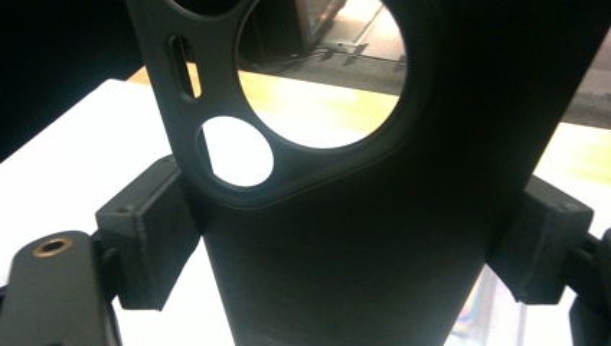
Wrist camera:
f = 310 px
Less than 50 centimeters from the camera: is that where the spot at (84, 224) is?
yes
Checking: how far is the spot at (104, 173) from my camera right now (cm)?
Its depth is about 42.5 centimeters.
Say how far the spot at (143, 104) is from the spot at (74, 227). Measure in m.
Best guess: 0.226 meters.
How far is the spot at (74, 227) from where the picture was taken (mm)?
Around 373 millimeters.
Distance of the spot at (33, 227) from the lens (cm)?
I'd estimate 38.6 centimeters.
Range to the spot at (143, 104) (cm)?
Roughly 51.3 centimeters from the viewpoint.
